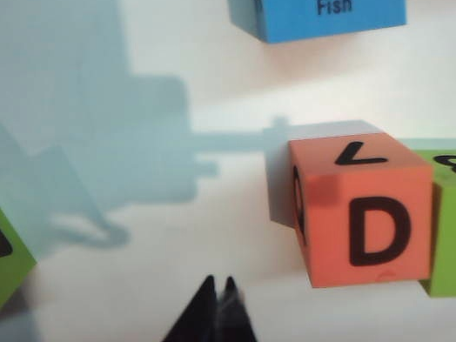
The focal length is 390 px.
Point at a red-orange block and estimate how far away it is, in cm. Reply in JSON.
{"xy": [363, 187], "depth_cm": 15.4}
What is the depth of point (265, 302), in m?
0.225
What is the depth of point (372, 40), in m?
0.191
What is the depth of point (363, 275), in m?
0.166
